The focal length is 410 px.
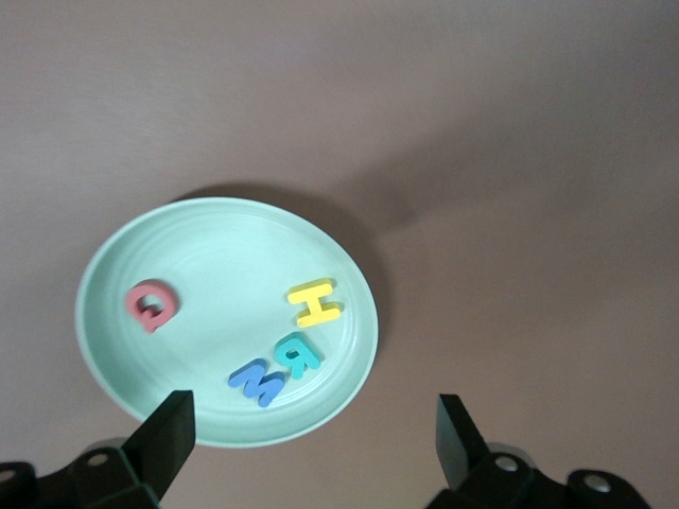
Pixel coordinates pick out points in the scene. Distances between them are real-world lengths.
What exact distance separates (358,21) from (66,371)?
32.2cm

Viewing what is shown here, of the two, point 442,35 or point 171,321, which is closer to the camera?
point 442,35

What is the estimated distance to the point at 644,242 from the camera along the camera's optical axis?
0.983 feet

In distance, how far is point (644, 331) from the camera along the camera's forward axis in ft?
1.092

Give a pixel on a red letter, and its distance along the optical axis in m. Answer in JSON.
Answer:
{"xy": [151, 303], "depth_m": 0.287}

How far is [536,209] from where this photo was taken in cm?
28.3

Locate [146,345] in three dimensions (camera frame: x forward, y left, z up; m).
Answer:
(0.299, 0.143, -0.063)

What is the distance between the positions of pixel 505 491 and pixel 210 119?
23.6cm

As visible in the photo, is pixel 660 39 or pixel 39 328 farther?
pixel 39 328

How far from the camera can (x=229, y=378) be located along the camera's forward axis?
1.040 feet

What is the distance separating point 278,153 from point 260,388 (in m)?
0.177

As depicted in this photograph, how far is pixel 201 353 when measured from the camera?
30.7 cm

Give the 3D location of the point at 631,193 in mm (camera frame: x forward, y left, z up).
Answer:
(283, -201, 46)

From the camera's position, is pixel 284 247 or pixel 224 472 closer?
pixel 284 247

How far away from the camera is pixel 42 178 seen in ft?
0.832

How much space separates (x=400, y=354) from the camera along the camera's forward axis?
325 millimetres

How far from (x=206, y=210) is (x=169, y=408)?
0.147m

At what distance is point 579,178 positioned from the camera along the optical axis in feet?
0.907
